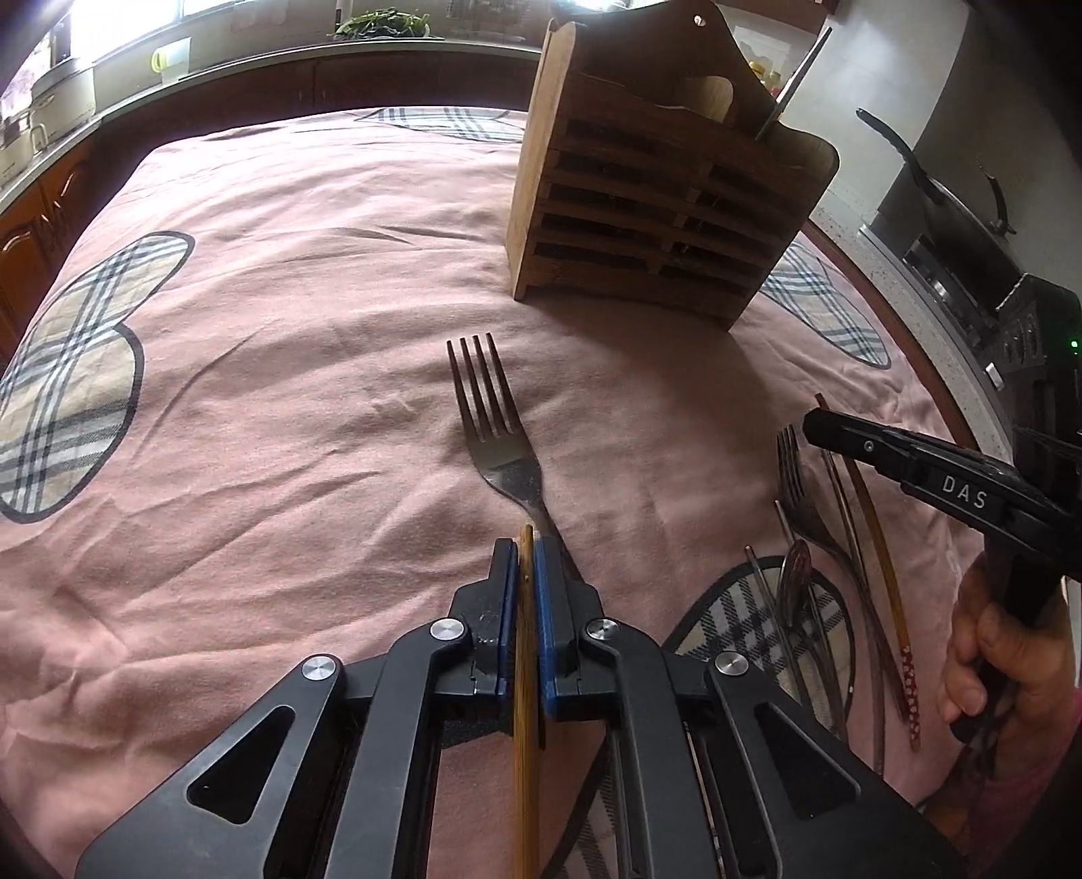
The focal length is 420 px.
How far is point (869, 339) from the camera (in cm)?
29.0
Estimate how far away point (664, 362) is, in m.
0.196
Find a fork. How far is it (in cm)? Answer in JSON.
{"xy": [498, 441], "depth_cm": 15.3}
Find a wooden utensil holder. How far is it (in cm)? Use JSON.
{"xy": [640, 199], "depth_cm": 15.8}
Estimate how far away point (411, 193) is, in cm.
24.2
